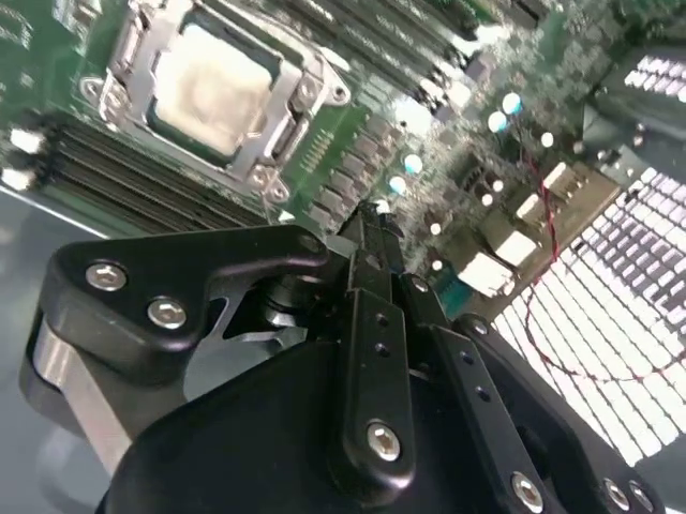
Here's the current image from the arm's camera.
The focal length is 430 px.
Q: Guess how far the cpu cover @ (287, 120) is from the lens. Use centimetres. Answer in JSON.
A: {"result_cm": 18.9}
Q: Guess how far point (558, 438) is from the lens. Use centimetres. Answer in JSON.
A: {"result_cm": 8.9}
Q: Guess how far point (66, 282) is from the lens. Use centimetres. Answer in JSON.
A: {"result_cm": 6.5}
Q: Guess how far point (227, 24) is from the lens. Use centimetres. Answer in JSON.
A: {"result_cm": 17.0}
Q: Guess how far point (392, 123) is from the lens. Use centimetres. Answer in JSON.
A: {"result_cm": 19.5}
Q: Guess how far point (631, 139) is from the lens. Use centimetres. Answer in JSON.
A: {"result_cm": 17.7}
